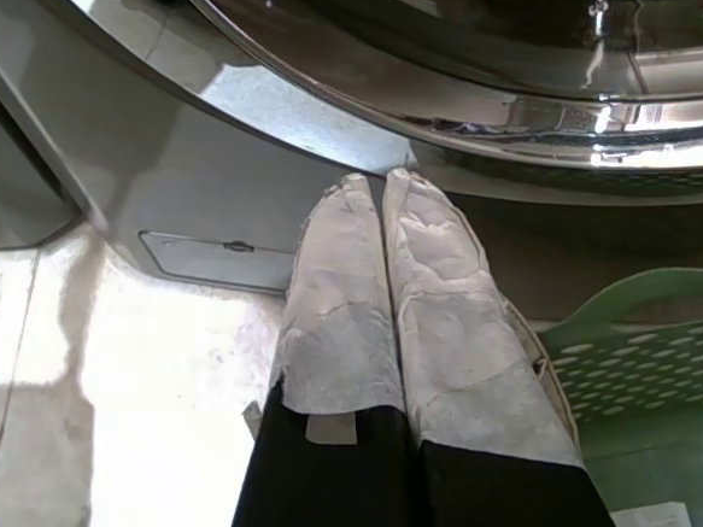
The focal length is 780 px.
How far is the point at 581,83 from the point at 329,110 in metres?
0.121

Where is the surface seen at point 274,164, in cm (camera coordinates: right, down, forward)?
(-4.6, -6.0, 47.6)

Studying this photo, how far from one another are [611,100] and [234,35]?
18.4 centimetres

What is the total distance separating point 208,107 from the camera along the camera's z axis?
0.413m

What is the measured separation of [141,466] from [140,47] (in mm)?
460

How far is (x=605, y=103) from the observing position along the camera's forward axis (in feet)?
1.275

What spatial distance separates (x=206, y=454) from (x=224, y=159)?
340 mm

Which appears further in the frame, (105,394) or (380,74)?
(105,394)

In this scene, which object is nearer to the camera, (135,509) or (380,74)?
(380,74)

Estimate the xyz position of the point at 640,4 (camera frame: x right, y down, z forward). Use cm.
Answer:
(12.1, -10.8, 33.2)

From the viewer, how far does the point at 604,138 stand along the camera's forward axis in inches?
15.65

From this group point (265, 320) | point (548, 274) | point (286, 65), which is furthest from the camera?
point (265, 320)

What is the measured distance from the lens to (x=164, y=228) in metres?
0.620

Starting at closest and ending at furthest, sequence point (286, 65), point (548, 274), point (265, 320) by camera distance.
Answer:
point (286, 65) < point (548, 274) < point (265, 320)

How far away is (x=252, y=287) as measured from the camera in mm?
737

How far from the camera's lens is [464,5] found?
1.103ft

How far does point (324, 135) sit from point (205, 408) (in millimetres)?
393

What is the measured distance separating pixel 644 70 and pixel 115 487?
56.2cm

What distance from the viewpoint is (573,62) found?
0.369 metres

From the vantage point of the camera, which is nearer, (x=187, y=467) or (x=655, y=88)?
(x=655, y=88)

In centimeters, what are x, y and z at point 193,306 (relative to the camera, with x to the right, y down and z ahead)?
(-15.2, 4.1, 76.2)

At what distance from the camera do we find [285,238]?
0.594 m

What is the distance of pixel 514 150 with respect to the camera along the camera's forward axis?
0.400 metres
